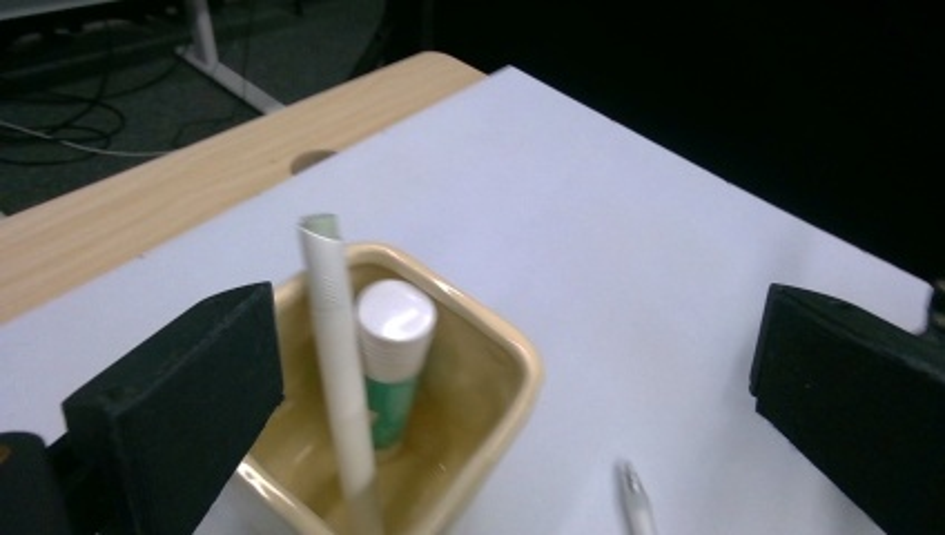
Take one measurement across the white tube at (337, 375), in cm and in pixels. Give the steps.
Physical size: about 1.2 cm
Edge pixels: (322, 378), (362, 372)
Size in the image = sqrt((362 - 322)^2 + (378 - 372)^2) = 40 px
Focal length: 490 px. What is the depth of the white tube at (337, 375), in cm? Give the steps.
Distance = focal length * physical size / size in the image = 490 * 1.2 / 40 = 14.7 cm
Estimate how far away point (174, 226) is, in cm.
31.8
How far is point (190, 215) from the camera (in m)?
0.33
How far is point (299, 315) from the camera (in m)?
0.16
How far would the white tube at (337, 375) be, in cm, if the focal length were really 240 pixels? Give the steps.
Distance = focal length * physical size / size in the image = 240 * 1.2 / 40 = 7.2 cm
